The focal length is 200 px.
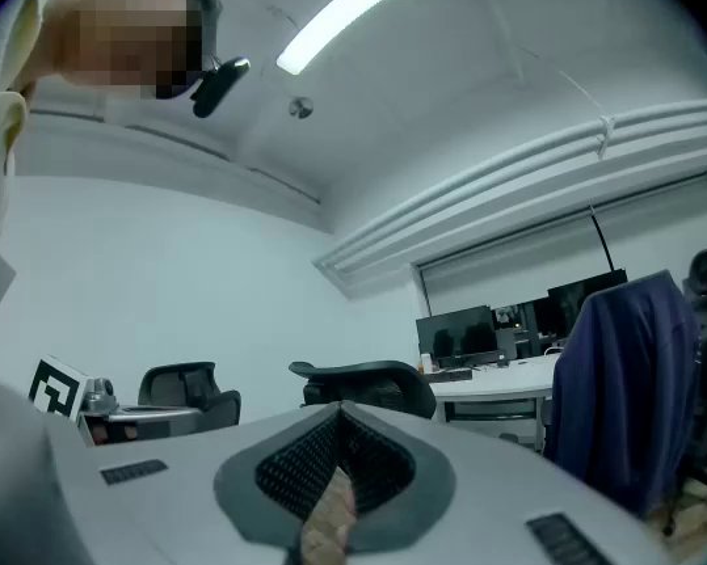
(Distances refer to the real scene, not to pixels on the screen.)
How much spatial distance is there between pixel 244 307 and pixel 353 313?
1276 millimetres

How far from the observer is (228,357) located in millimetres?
1198

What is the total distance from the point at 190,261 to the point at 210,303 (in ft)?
1.139

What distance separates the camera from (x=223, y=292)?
1320mm

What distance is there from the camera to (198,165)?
1445 millimetres

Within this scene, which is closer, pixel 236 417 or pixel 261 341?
pixel 236 417

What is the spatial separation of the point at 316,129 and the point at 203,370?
2.391 metres

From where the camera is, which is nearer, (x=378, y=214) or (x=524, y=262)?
(x=524, y=262)

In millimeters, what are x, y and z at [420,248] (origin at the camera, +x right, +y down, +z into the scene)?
(657, -341, 1904)

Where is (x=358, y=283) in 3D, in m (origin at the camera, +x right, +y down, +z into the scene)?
(0.063, 0.015, 2.361)

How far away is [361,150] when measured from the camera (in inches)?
87.49

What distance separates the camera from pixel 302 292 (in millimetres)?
1885

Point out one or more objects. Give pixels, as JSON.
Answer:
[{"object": "blue jacket", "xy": [615, 387]}]

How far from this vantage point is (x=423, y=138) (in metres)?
1.818

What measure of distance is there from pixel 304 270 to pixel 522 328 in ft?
6.923

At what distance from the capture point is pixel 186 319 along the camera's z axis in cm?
106.7

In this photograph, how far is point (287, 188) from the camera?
2.198 meters

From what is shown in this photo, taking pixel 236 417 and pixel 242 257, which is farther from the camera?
pixel 242 257
